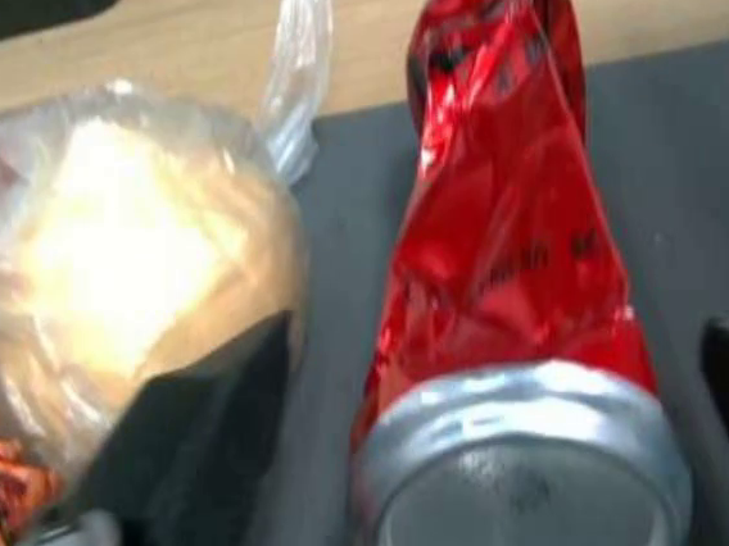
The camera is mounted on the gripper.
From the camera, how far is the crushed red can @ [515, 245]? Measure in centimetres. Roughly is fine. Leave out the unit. 10
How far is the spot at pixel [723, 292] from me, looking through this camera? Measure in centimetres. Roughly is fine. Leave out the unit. 15
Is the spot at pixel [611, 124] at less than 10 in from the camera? yes
